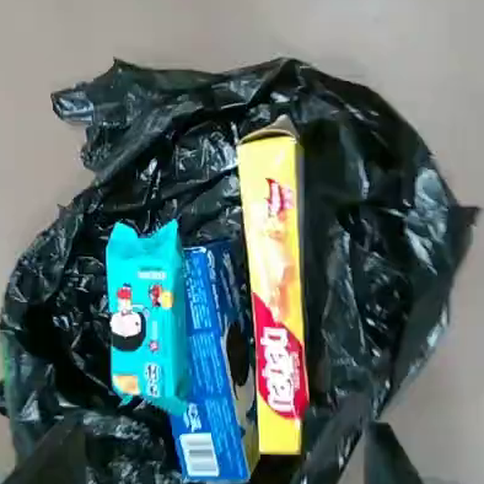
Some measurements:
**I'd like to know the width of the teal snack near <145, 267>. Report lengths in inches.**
Close to 1.9 in.

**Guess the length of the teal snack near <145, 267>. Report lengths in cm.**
I'd guess 11.0 cm.

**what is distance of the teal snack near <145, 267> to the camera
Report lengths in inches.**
It's about 12.0 in away.

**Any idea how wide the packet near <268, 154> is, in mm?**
Just about 30 mm.

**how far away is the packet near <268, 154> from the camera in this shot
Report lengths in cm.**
About 27.4 cm.

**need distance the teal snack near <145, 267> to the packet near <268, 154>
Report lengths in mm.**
About 105 mm.

